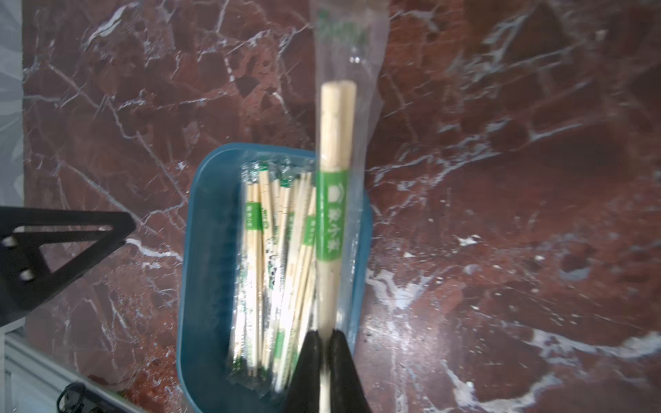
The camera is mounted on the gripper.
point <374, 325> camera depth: 9 in
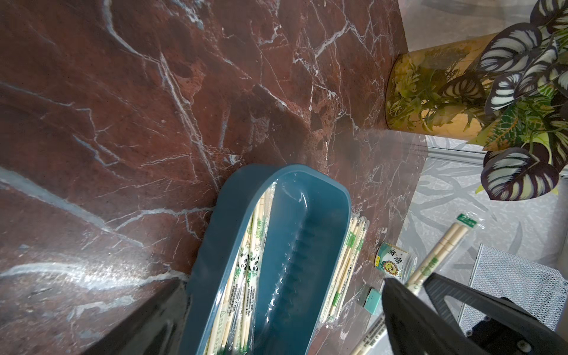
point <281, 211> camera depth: 10 in
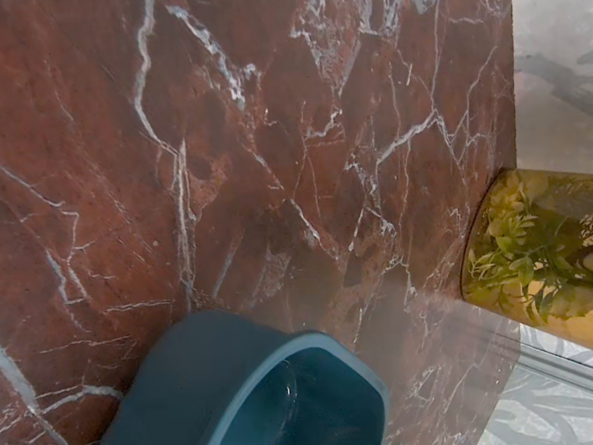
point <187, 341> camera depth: 7 in
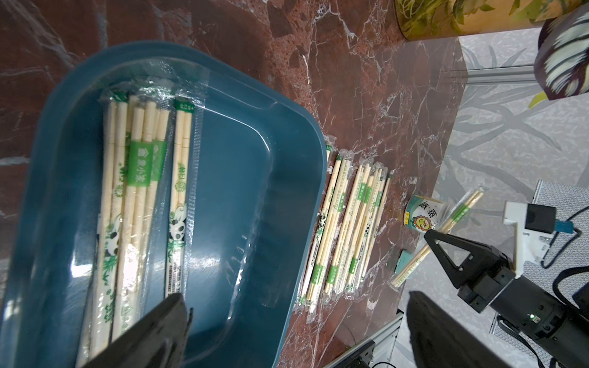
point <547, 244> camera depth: 11 in
